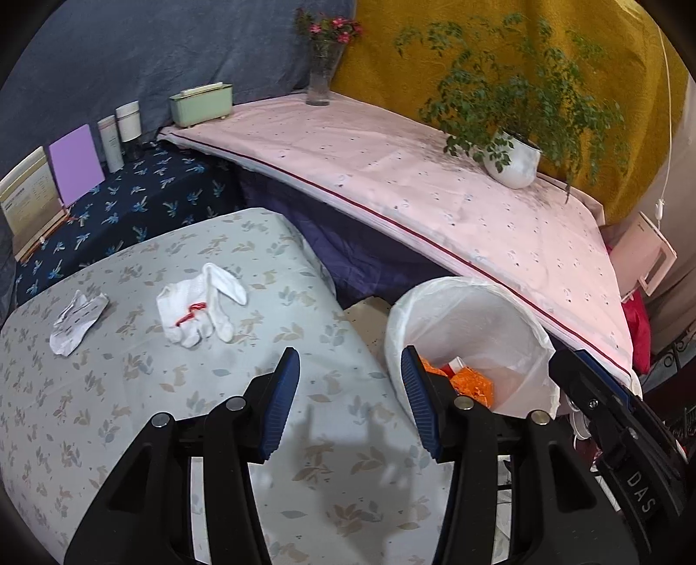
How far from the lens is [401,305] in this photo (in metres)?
0.301

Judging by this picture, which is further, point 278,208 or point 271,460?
point 278,208

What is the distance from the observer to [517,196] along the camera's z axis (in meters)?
0.568

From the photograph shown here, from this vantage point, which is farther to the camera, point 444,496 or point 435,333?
point 435,333

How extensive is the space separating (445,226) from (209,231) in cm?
36.8

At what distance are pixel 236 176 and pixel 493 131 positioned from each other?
74.3cm

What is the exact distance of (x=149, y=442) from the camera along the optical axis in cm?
5.1

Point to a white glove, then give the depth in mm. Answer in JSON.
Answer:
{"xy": [198, 307], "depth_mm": 256}

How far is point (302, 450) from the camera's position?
202mm

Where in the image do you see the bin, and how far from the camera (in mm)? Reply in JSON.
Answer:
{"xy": [470, 343], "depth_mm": 425}

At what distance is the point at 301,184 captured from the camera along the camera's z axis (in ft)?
1.465

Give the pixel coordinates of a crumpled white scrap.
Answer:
(76, 322)

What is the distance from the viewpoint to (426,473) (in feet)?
0.639

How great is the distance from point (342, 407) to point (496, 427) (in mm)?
189

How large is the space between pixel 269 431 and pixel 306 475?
0.548ft

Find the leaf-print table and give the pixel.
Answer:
(131,435)

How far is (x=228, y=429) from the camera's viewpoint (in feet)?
0.208

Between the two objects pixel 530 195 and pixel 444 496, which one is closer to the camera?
pixel 444 496

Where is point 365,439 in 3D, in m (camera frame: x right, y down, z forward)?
(0.015, 0.144, 0.215)

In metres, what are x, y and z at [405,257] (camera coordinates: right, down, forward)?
(0.133, -0.057, 0.621)

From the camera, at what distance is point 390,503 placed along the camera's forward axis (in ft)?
0.574
